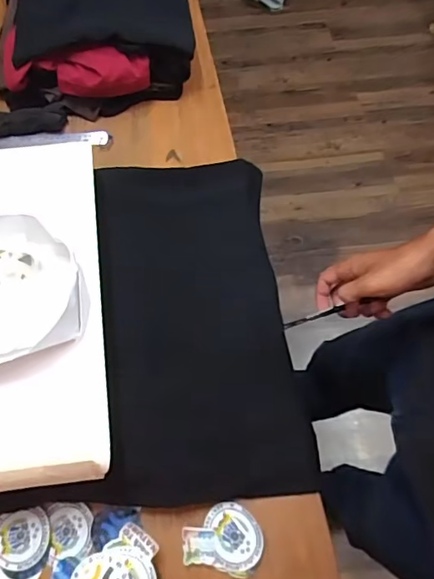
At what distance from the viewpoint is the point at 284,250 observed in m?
1.678

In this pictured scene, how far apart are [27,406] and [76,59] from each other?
0.586 meters

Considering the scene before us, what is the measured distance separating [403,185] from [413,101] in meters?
0.448

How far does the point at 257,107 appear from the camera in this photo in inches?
75.86

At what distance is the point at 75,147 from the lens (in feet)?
2.066

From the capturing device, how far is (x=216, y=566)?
1.965 feet

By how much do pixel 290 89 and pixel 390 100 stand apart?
0.402m

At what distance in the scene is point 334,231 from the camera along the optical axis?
171.7 cm

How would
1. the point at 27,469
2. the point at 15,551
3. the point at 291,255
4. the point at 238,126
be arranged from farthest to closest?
the point at 238,126
the point at 291,255
the point at 15,551
the point at 27,469

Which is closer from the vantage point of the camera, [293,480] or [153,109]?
[293,480]

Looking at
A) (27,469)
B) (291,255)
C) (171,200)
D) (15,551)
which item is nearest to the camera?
(27,469)

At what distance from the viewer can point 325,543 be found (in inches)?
24.53

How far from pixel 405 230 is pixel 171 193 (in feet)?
3.979

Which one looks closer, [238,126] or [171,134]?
[171,134]

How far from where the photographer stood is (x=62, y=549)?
0.596 m

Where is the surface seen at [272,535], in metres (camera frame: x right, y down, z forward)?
(0.060, 0.275, 0.621)

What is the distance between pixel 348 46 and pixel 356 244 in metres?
0.984

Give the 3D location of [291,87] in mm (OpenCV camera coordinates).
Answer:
(305, -829, 1991)

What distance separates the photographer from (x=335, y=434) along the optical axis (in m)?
1.446

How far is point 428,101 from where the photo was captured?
6.680 ft

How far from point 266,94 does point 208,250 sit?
4.750ft

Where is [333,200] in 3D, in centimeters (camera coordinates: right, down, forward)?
(40.4, -32.0, 176.8)

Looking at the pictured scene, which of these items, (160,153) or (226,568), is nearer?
(226,568)
